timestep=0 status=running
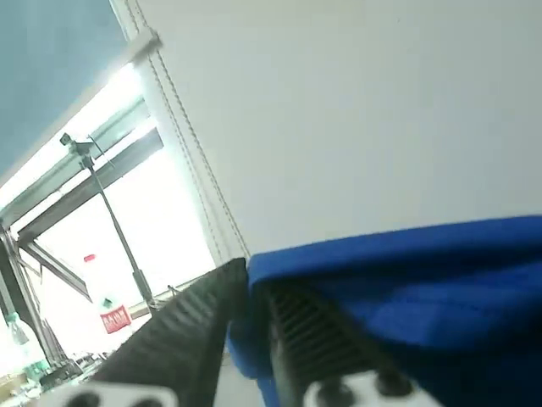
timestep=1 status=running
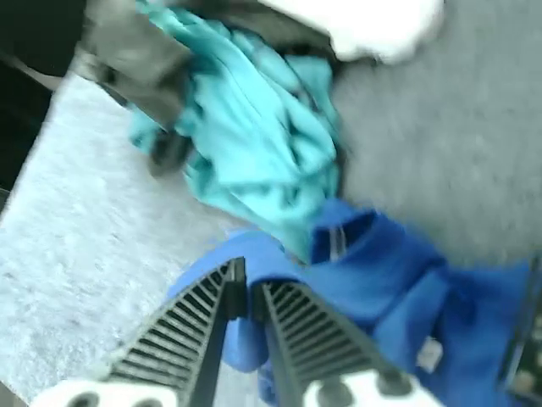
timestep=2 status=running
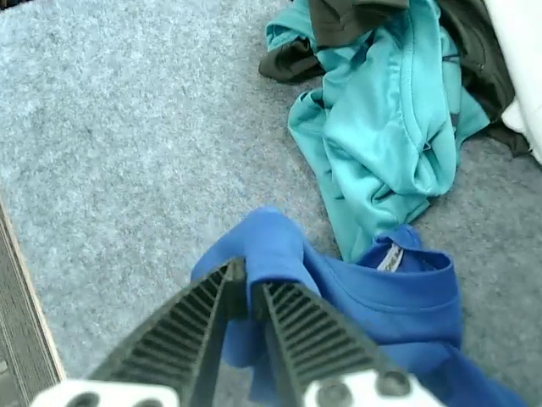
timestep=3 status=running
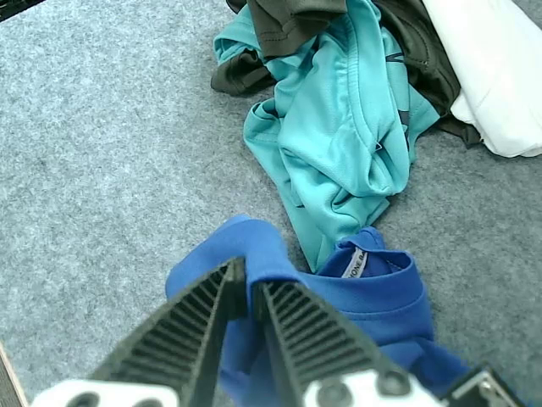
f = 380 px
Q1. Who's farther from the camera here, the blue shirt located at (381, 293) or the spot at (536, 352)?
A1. The spot at (536, 352)

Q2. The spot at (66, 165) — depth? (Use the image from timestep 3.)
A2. 11.6 in

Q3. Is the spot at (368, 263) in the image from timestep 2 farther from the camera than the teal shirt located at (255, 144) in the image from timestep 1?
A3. No

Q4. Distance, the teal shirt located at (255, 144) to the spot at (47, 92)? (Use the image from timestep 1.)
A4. 37.7 in

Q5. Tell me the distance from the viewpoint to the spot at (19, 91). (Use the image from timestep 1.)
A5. 37.4 in

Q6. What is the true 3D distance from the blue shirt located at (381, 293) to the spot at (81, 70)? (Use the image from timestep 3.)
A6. 11.9 in

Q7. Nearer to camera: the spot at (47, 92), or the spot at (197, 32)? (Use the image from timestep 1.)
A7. The spot at (197, 32)

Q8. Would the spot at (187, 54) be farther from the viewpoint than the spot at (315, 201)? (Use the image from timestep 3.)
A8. Yes

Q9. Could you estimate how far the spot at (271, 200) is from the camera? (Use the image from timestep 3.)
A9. 11.2 in

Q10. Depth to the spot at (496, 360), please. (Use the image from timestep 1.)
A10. 7.7 in

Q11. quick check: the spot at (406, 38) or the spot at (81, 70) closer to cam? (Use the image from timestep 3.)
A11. The spot at (406, 38)

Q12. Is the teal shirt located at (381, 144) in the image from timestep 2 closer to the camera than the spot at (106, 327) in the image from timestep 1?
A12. Yes

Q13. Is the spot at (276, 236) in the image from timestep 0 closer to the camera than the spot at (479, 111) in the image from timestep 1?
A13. No

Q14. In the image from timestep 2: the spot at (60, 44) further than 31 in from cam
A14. No

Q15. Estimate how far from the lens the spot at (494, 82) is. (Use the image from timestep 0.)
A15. 19.3 in

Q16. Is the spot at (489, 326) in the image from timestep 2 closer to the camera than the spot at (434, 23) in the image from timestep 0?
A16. Yes

